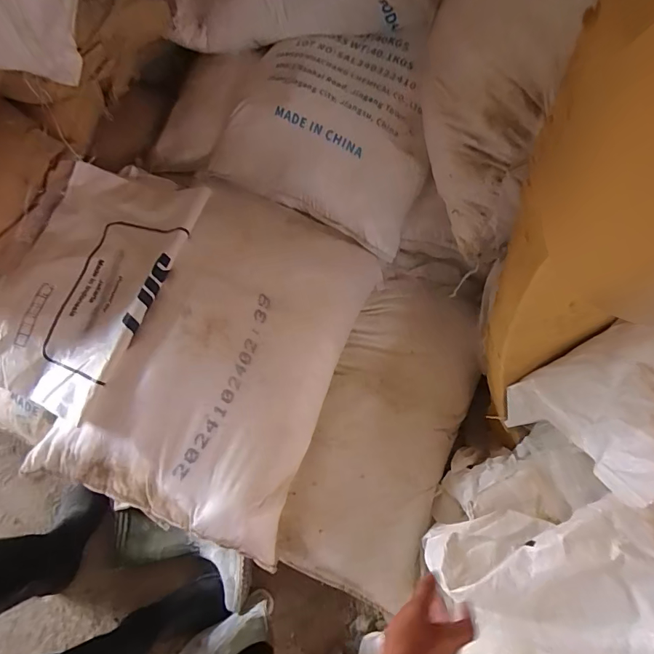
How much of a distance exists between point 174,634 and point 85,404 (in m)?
0.637

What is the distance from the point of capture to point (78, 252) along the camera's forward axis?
0.958 meters

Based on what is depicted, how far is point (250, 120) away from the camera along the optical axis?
1002mm

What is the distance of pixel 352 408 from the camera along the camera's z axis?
938 mm

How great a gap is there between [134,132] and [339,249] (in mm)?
703

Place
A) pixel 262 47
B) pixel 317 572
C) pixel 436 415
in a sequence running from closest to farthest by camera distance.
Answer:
pixel 317 572 → pixel 436 415 → pixel 262 47

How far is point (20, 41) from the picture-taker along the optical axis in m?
0.674

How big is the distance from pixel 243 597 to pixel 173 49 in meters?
1.469

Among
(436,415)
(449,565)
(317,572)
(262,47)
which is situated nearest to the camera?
(449,565)

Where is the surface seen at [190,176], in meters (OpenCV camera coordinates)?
(-0.374, -0.414, 1.120)

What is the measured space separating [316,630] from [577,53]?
48.14 inches

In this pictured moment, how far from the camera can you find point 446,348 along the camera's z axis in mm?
1018

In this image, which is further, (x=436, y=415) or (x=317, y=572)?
(x=436, y=415)

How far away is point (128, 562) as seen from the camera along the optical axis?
1.001 meters

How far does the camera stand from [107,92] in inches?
42.59

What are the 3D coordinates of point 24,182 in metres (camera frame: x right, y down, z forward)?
(-0.628, -0.300, 0.846)

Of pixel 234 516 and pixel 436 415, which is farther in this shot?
pixel 436 415

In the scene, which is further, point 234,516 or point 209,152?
point 209,152

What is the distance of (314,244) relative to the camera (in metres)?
0.935

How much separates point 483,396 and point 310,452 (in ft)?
1.587

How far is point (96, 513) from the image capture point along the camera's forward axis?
1.019 m

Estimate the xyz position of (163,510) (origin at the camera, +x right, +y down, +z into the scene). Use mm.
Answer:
(-328, 368, 813)

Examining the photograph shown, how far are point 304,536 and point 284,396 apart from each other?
30.2 cm
